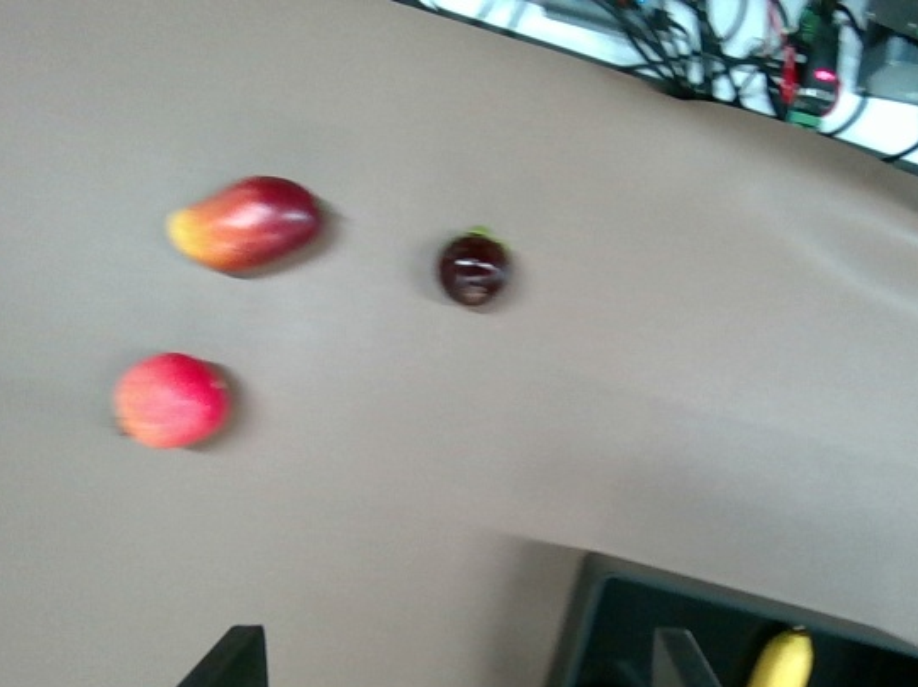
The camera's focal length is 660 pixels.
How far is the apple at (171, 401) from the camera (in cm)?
52.5
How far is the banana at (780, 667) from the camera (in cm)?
55.0
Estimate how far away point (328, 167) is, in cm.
57.0
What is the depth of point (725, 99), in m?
0.580
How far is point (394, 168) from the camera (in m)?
0.573
